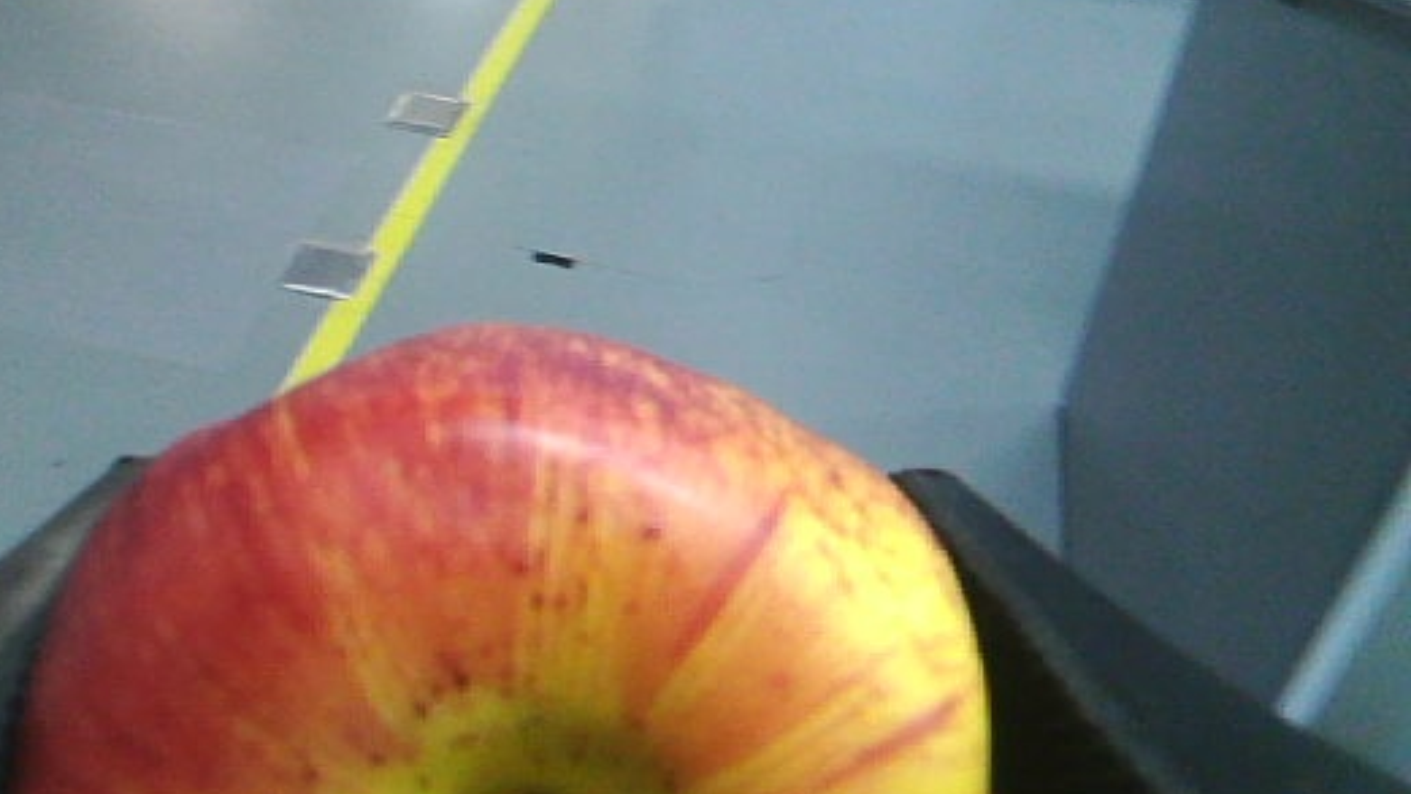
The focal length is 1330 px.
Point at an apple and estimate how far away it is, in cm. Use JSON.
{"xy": [510, 621], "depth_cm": 8.4}
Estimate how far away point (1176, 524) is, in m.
1.146
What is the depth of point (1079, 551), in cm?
147.9
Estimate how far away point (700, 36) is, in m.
2.509
